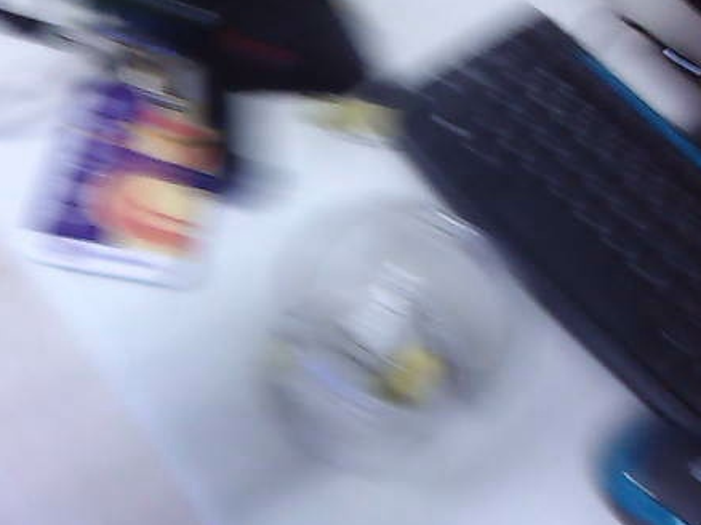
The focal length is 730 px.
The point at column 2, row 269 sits 372 millimetres from the camera.
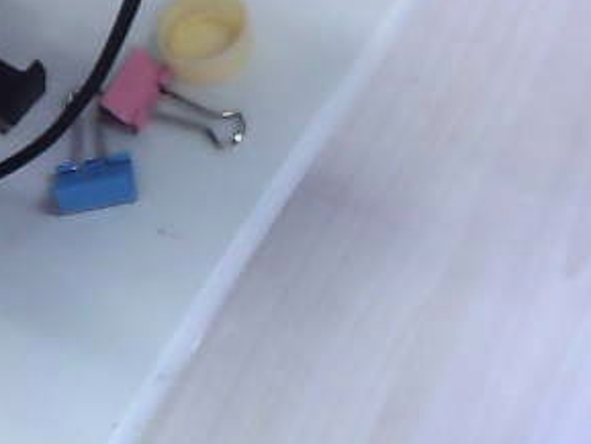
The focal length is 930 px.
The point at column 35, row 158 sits 310 millimetres from the camera.
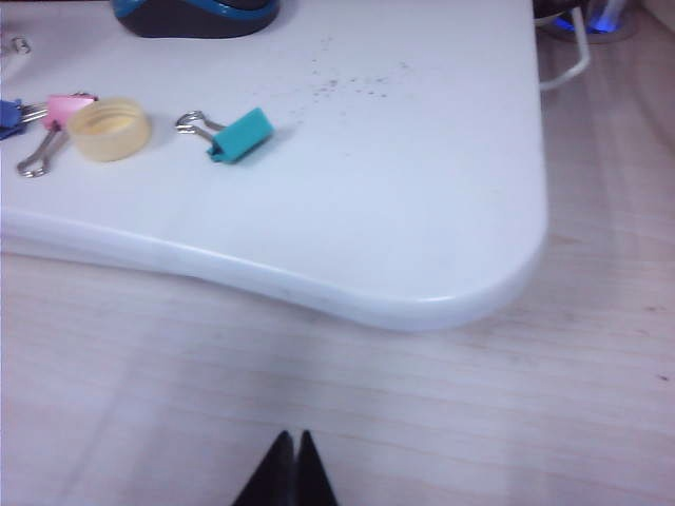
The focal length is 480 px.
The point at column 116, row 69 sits 266 millimetres from the camera.
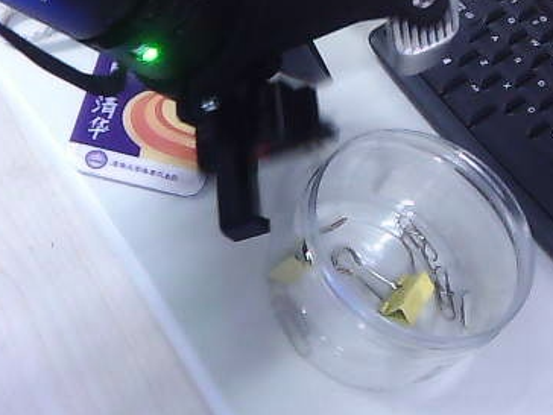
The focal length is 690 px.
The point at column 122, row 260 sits 322 millimetres from the camera.
